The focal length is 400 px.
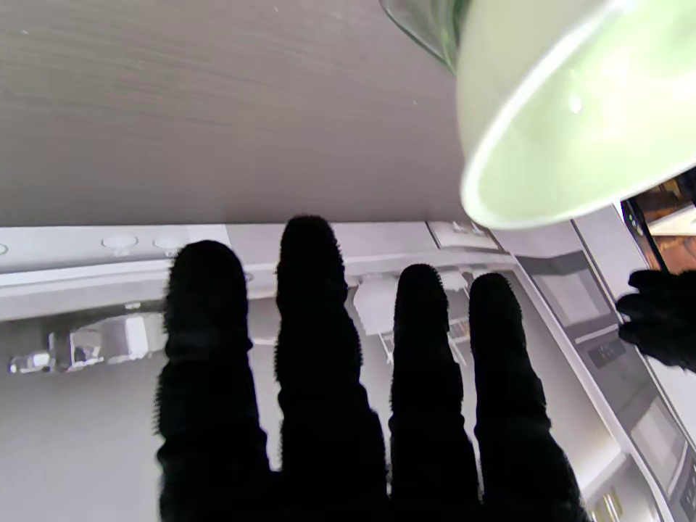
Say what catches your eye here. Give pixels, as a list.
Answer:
- funnel [626, 108]

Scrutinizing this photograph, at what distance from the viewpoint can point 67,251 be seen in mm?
429

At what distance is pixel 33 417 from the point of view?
1.166 feet

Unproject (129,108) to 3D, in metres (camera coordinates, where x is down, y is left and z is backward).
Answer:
(-0.108, 0.152, -0.300)

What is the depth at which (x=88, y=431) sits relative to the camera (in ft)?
1.190

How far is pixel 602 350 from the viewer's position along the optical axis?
0.816 meters

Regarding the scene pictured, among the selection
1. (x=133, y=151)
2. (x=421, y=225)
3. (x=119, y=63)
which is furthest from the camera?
(x=421, y=225)

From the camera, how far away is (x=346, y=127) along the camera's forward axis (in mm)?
376

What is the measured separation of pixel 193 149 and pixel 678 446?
41.75 inches

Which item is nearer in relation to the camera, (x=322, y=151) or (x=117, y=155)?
(x=117, y=155)

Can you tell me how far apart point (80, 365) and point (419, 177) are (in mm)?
408

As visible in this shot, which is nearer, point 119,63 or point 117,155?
point 119,63

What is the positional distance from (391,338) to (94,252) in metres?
0.342

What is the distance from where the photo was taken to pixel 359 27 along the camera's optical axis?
0.271 m

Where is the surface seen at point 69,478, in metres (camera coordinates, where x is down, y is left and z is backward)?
(0.170, 0.216, -0.342)

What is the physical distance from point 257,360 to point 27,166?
10.05 inches

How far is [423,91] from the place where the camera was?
0.351 metres

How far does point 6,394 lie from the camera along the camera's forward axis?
35.8 centimetres
